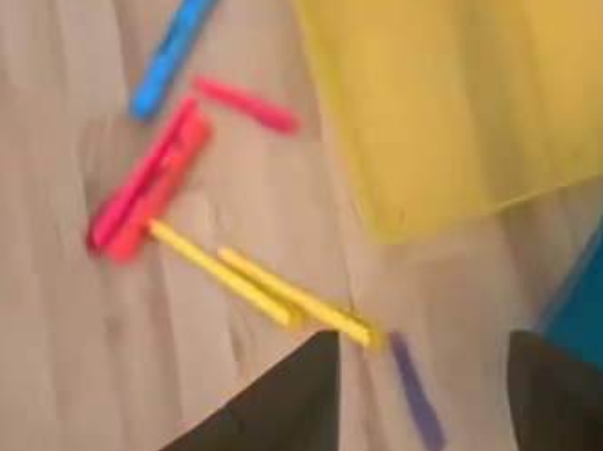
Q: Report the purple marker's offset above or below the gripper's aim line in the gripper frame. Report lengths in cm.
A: down by 18.1
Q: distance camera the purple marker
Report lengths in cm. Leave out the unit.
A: 41.5
